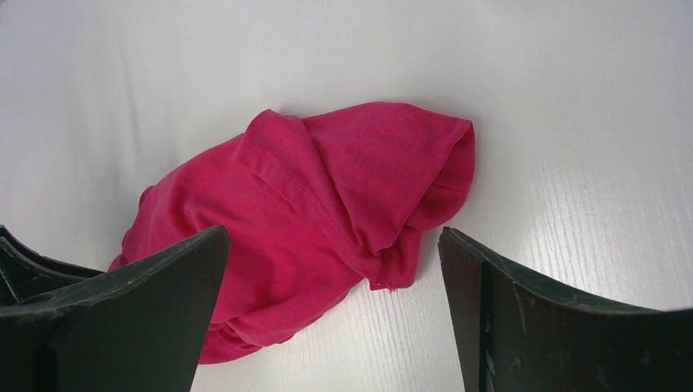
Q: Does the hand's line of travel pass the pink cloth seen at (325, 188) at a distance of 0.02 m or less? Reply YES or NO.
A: NO
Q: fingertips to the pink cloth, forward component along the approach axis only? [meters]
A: The pink cloth lies ahead of the gripper tips, along the gripper axis, by 0.077 m.
